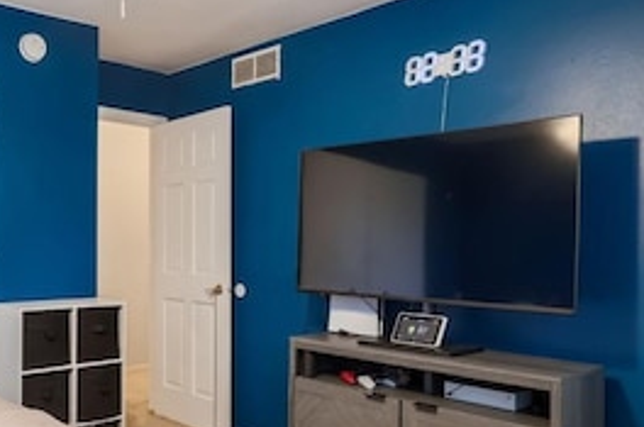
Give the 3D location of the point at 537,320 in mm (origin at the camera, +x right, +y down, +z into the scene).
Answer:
(864, 471, 3113)

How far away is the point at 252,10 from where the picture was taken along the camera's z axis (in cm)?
358

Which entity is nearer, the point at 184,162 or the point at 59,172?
the point at 59,172

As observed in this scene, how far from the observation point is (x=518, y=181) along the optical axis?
114 inches

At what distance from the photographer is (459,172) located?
304 cm

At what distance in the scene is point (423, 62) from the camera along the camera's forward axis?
3.50 m

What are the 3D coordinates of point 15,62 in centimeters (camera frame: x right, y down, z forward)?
(-160, -81, 318)

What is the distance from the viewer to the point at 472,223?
301 cm

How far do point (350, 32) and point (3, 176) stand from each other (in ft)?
6.63

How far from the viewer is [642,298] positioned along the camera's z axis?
2.91 m

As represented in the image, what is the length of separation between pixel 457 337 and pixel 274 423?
50.8 inches

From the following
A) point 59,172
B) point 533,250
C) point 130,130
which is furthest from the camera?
point 130,130

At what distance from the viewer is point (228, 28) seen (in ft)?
12.5

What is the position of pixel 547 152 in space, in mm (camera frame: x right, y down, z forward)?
(803, -222, 2835)

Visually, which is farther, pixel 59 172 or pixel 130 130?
pixel 130 130

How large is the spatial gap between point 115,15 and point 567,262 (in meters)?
2.47

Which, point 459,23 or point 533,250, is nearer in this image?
point 533,250

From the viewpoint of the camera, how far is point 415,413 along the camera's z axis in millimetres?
2857

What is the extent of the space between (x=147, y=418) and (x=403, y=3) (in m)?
3.08

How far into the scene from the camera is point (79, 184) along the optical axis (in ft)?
11.3

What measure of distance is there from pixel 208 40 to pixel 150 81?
0.76 metres

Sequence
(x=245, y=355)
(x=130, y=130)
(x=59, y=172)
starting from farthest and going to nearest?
(x=130, y=130)
(x=245, y=355)
(x=59, y=172)

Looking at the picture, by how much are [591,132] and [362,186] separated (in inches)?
36.4
